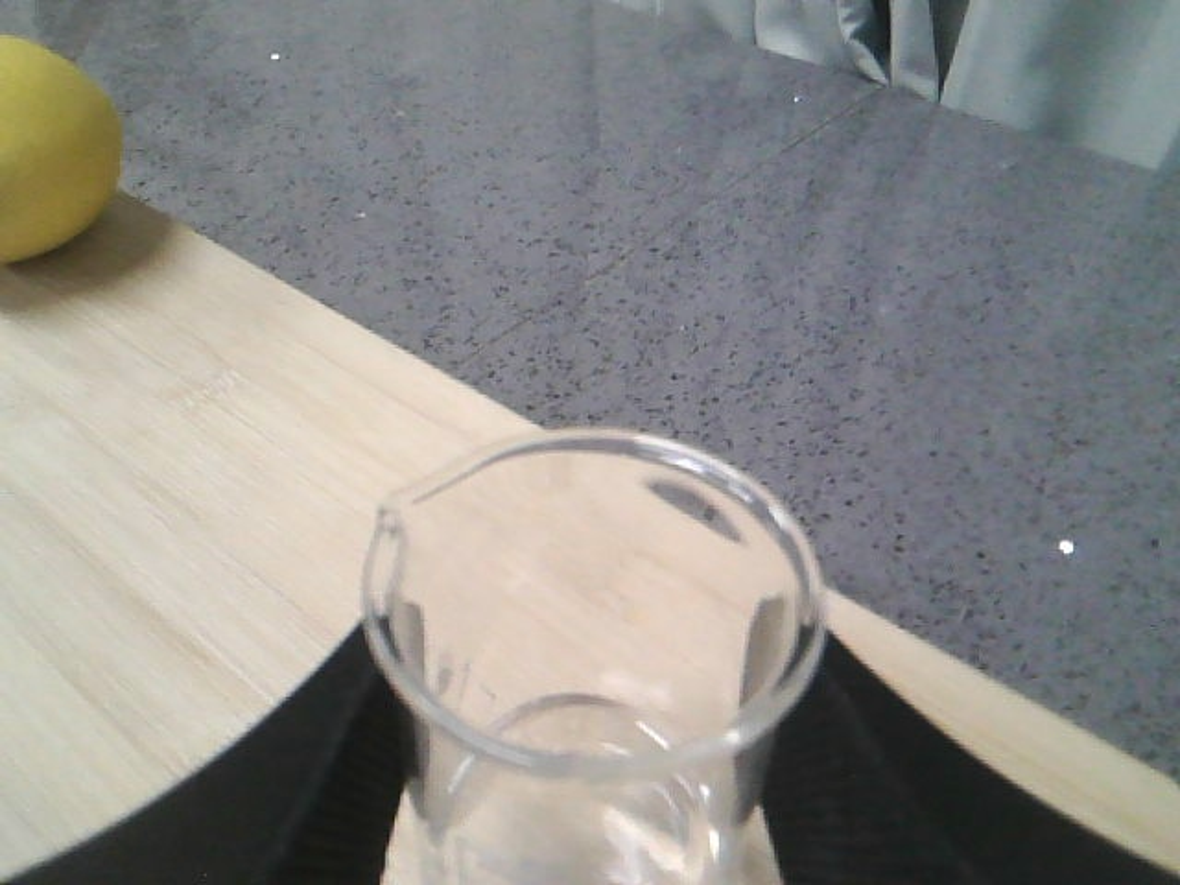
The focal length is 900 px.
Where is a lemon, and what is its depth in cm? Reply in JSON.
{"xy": [59, 120], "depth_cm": 25.5}
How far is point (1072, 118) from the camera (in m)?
0.440
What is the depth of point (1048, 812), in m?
0.072
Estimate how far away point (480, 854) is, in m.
0.114
